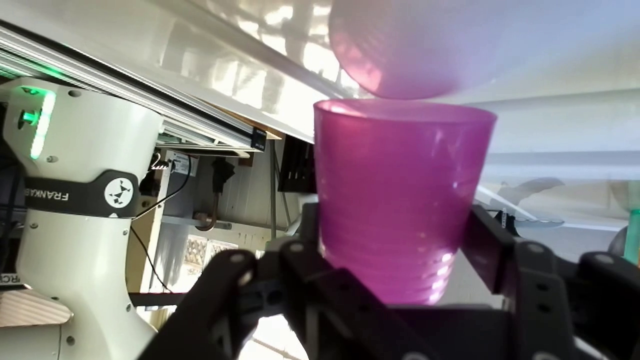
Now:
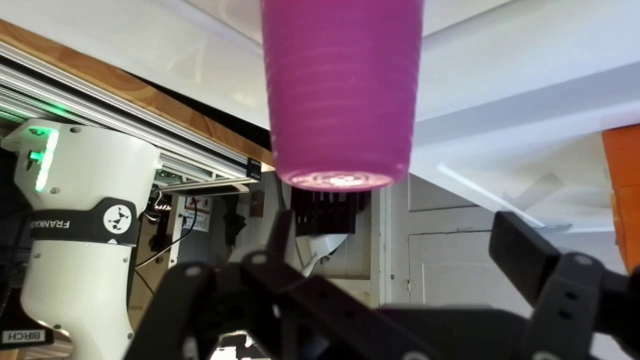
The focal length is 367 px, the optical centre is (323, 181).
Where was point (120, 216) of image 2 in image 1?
[121, 189]
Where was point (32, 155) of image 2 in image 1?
[25, 115]
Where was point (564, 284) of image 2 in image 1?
on the gripper
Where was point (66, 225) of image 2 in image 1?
[64, 197]
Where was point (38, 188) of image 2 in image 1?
[33, 155]
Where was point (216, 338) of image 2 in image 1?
on the gripper
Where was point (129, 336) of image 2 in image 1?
[127, 307]
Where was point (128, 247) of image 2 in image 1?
[128, 219]
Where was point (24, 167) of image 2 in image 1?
[14, 124]
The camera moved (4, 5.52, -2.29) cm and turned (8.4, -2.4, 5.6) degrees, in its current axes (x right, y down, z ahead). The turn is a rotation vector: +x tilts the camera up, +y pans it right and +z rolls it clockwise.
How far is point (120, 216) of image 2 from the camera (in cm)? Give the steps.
Same point in image 1: (121, 189)
Lens distortion: small
Corrected for the turn = (121, 189) rotated by (-8.4, 2.4, -5.6) degrees = (142, 262)
Shift in y = 262 - 216 = 46 px
Pixels from centre = 262 - 181 = 81 px
Depth = (focal length × move down - pixels from centre × move ahead) / shift = (367 × 5.52 - 81 × (-2.29)) / 46 = (2025.84 - (-185.49)) / 46 = 2211.33 / 46 = 48.1 cm
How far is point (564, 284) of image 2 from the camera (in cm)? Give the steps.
Same point in image 1: it moves with the camera, so can't triangulate
Depth by eye ≈ 9.5 cm
